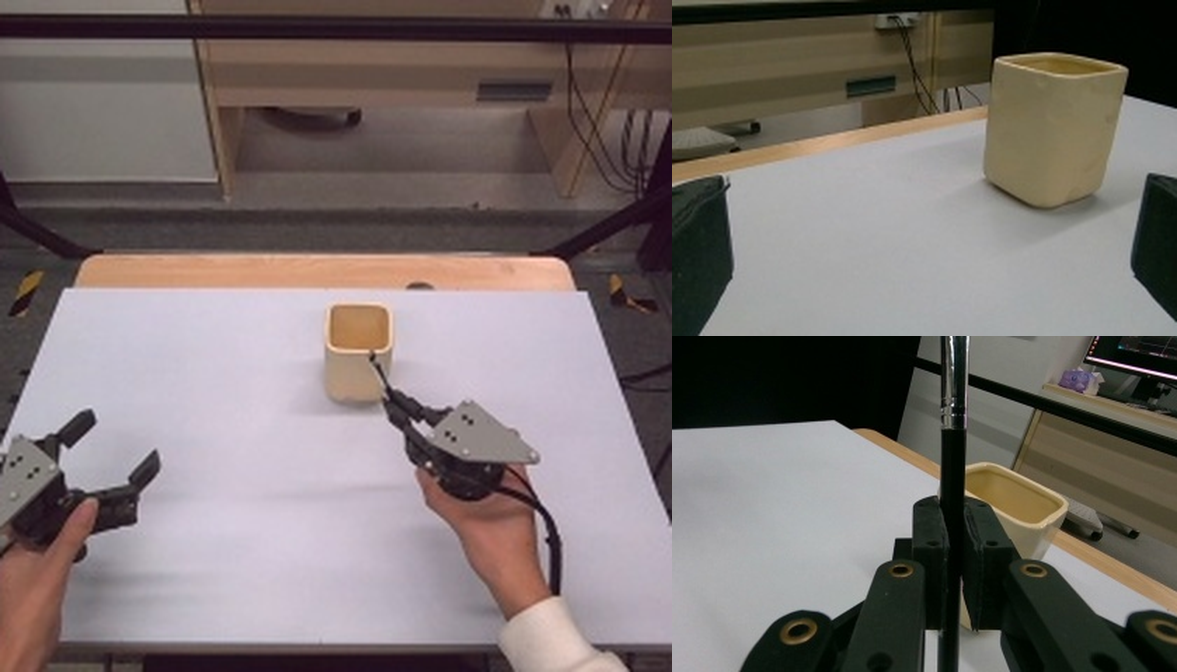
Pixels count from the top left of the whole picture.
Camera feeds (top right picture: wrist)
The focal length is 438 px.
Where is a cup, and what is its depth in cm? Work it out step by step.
Pixel: (1055, 128)
Opposite edges: (988, 120), (1113, 140)
Apparent size = sqrt((1113 - 988)**2 + (140 - 120)**2) = 127 px
Physical size ~ 9.8 cm
Depth = focal length * physical size / apparent size = 438 * 9.8 / 127 = 33.8 cm
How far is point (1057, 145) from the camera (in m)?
0.322
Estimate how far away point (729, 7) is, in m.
1.017
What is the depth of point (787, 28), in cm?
140.6
